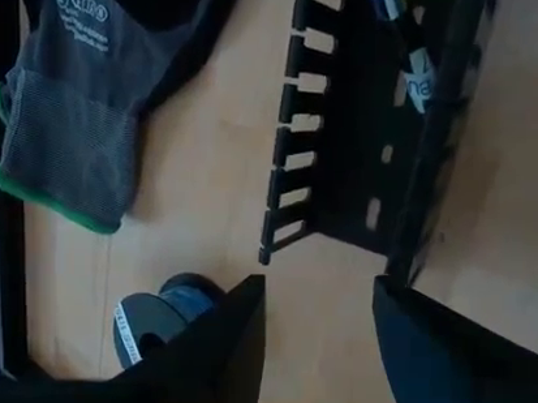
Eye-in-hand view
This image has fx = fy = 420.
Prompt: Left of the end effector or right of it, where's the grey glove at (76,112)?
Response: With the gripper as reference, the grey glove at (76,112) sits to the left.

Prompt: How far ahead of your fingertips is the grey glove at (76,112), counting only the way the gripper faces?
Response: Moving straight along its axis, the tool tip reaches the level of the grey glove at (76,112) after 13.8 cm.

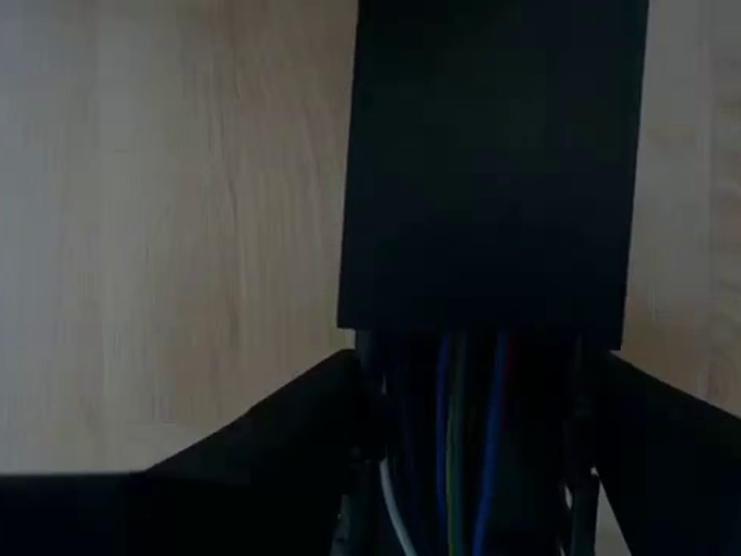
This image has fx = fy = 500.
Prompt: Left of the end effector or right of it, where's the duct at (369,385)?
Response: With the gripper as reference, the duct at (369,385) sits to the left.

